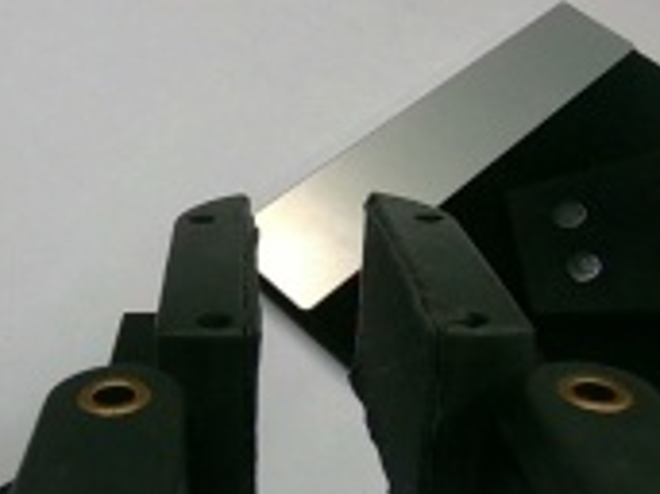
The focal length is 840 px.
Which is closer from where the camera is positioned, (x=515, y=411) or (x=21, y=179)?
(x=515, y=411)

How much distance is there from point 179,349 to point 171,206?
13.1 centimetres

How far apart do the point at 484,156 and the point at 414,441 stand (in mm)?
165

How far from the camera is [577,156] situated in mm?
250

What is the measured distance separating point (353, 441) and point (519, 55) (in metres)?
0.151

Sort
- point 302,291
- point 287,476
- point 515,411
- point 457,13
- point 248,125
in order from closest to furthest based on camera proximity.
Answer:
1. point 515,411
2. point 287,476
3. point 302,291
4. point 248,125
5. point 457,13

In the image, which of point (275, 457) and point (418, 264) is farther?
point (275, 457)

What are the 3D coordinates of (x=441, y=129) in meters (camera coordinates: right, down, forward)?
(0.031, -0.033, 0.248)

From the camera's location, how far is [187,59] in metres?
0.246

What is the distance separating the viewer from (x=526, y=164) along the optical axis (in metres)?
0.244

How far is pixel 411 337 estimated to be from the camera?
9.2cm

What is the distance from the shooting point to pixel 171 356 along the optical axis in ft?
0.272

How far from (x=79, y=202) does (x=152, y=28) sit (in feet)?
0.235

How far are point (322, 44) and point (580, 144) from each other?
8.2 centimetres

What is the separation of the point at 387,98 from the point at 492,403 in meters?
0.177

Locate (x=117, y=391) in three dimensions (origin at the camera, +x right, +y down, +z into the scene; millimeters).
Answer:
(-21, 14, 79)

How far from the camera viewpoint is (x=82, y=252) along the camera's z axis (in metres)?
0.196

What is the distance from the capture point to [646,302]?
199mm

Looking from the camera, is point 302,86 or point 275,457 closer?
point 275,457

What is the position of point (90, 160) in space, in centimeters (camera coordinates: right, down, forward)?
(-6.2, -2.2, 21.5)

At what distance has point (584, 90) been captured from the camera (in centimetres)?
27.0

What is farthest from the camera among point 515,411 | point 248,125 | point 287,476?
point 248,125

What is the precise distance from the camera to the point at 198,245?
10.3 cm
